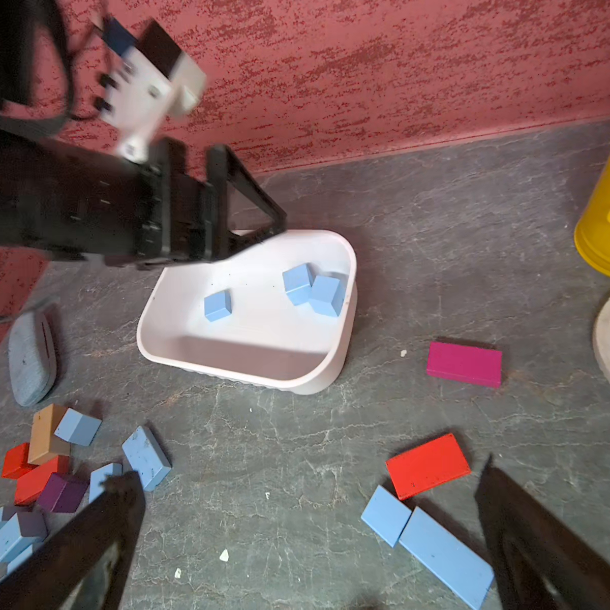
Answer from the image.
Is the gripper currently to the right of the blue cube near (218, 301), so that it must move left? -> Yes.
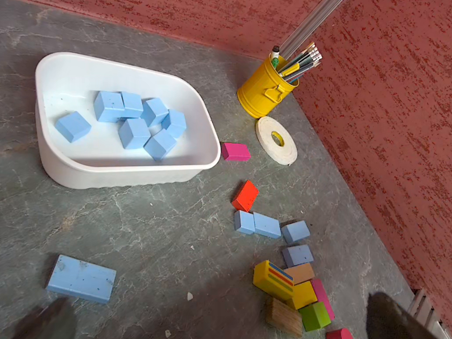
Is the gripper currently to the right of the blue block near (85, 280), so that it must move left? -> Yes.
